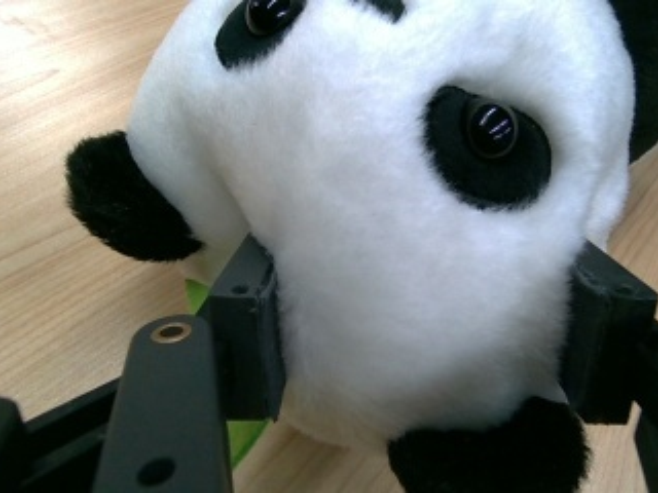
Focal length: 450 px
the panda @ x=391, y=185 further than 50 millimetres from cam
A. Yes
B. No
Answer: A
The panda @ x=391, y=185 to pixel x=373, y=247, how far?
Answer: 12 millimetres
Give the depth of pixel x=110, y=185 relative to the camera.
A. 99 millimetres
B. 61 millimetres
C. 37 millimetres
Answer: A
distance camera pixel x=342, y=309
A. 23 millimetres
B. 52 millimetres
C. 78 millimetres
D. 35 millimetres
Answer: C
